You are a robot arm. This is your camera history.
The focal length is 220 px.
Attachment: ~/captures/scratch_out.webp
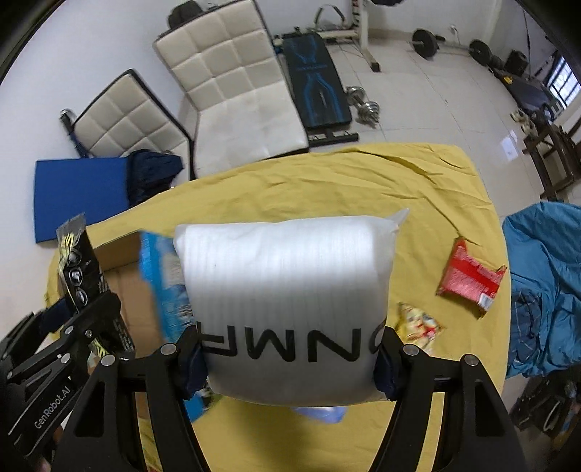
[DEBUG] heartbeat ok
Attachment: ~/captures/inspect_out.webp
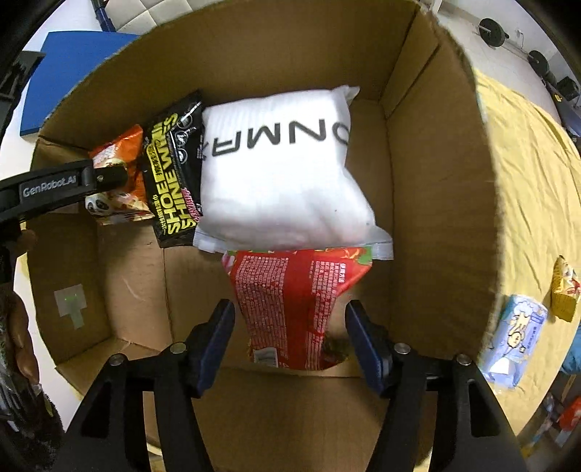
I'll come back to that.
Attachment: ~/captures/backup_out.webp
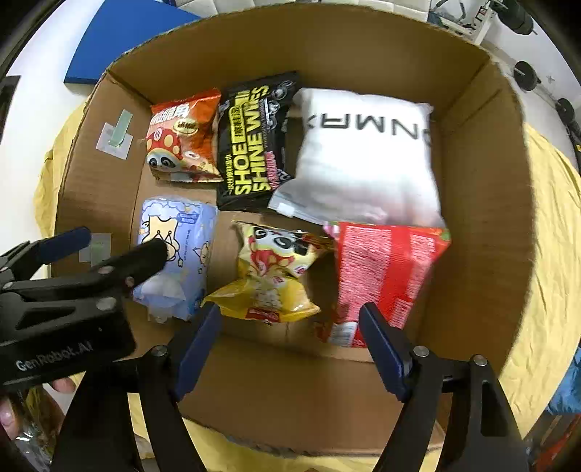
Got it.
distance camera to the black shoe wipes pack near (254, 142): 14.4cm
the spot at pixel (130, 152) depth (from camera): 17.5cm
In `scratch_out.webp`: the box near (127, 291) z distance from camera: 34.5cm
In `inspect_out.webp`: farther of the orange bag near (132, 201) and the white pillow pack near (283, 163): the orange bag
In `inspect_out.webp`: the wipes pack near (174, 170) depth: 14.4cm
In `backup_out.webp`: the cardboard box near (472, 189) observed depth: 12.9cm
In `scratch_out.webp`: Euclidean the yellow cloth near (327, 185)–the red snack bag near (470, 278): 24.1cm
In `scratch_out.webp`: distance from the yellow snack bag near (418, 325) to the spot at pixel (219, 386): 23.8cm
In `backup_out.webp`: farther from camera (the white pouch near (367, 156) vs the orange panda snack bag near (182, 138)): the orange panda snack bag
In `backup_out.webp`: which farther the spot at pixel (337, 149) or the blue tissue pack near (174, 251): the blue tissue pack near (174, 251)
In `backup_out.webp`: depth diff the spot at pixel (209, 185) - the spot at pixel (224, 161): 2.6cm
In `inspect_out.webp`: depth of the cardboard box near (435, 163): 8.8cm
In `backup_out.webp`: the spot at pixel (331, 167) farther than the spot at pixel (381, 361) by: 3.6cm
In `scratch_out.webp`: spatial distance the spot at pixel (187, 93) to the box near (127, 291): 80.9cm
